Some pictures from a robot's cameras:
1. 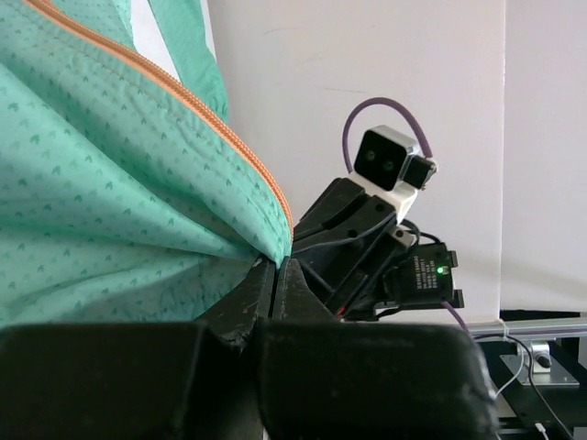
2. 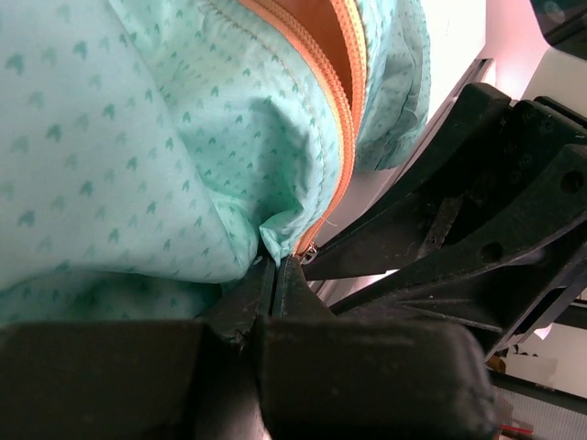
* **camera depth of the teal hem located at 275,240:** 12.3 centimeters
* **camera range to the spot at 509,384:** 317.7 centimeters
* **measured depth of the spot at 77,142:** 5.7 centimeters
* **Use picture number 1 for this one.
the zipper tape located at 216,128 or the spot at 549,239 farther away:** The spot at 549,239
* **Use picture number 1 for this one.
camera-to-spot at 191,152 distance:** 13.0 centimeters
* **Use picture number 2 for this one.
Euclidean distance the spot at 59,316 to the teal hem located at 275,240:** 6.6 centimeters
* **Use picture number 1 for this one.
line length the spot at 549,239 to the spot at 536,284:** 10.8 centimeters
